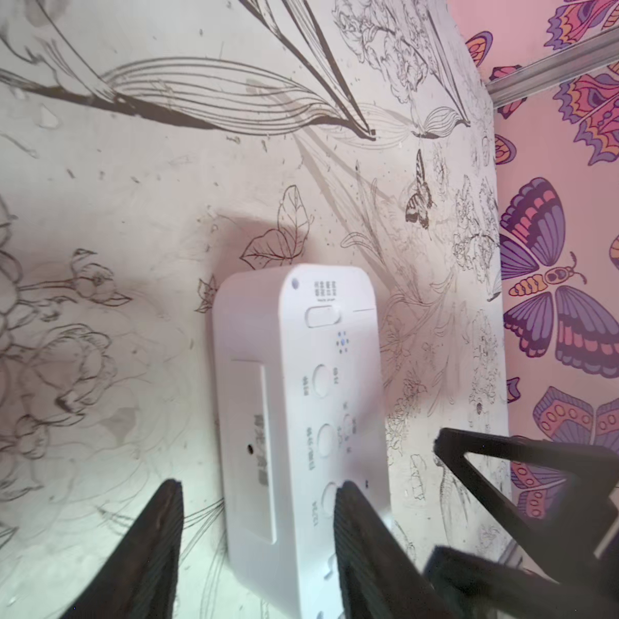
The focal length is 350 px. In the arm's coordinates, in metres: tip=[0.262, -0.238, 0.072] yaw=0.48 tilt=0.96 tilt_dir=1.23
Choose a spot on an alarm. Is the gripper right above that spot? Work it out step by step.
Alarm: pixel (298, 375)
Spot straight below the gripper: (150, 455)
Offset right in the picture ≈ 0.034 m
Offset up in the picture ≈ 0.029 m
Picture right, in the arm's axes = (cos(yaw), sin(yaw)) = (cos(0.48), sin(0.48)) = (0.887, 0.462)
Picture up, in the arm's axes = (-sin(yaw), cos(yaw)) = (-0.462, 0.887)
Move = offset right · picture right + offset up · picture up = 0.034 · (0.887, 0.462) + 0.029 · (-0.462, 0.887) = (0.017, 0.041) m
New position = tip + move = (0.262, -0.238) + (0.017, 0.041) = (0.279, -0.197) m
Distance to move = √(0.017² + 0.041²) = 0.044 m
Lined up (within 0.02 m)? 0.044 ≥ 0.02, so no
